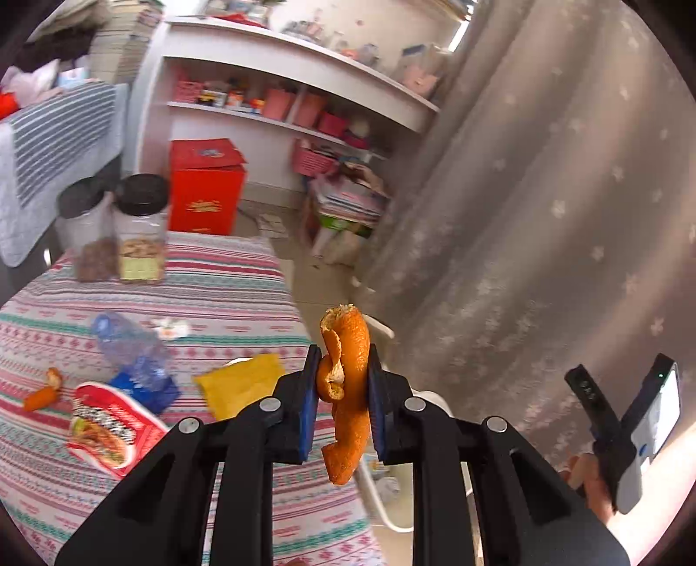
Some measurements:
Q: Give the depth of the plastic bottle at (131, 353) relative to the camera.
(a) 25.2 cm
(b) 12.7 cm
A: a
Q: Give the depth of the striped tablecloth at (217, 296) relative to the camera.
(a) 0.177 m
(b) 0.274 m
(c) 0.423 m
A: c
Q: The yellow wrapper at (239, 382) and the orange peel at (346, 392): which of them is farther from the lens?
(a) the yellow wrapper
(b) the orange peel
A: a
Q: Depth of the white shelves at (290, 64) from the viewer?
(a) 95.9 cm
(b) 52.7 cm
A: b
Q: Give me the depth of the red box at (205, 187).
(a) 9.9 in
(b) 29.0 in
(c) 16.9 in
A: b
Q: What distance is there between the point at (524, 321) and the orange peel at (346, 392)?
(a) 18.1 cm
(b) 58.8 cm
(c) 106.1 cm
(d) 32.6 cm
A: b
